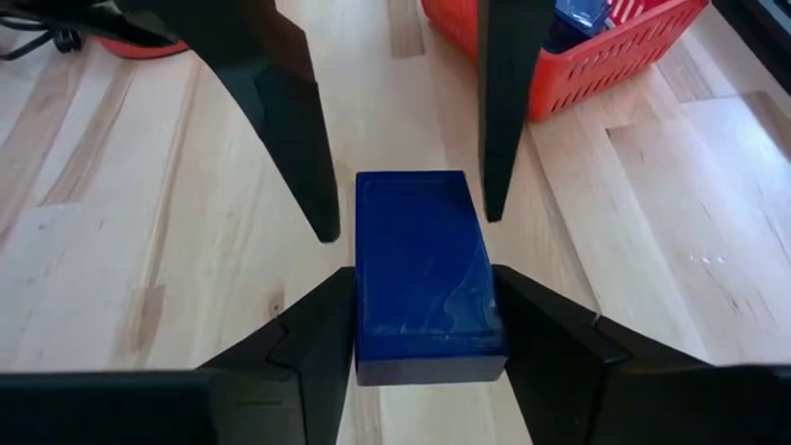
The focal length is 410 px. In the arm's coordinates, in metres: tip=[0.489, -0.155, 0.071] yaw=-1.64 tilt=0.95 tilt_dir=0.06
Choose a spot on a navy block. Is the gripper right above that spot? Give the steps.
Navy block: pixel (424, 272)
Spot straight below the gripper: (431, 287)
Offset right in the image ≈ 0.000 m
Offset up in the image ≈ -0.001 m
Image right, in the arm's axes = (cos(yaw), sin(yaw)) = (cos(-1.64), sin(-1.64)) = (-0.069, -0.998)
Image up, in the arm's axes = (-sin(yaw), cos(yaw)) = (0.998, -0.069)
Move = offset right · image right + offset up · image up = 0.000 · (-0.069, -0.998) + (-0.001) · (0.998, -0.069) = (-0.001, 0.000) m
New position = tip + move = (0.489, -0.155) + (-0.001, 0.000) = (0.488, -0.155) m
Length of the move = √((-0.001)² + 0.000²) = 0.001 m
Lined up (within 0.02 m)? 0.001 < 0.02, so yes
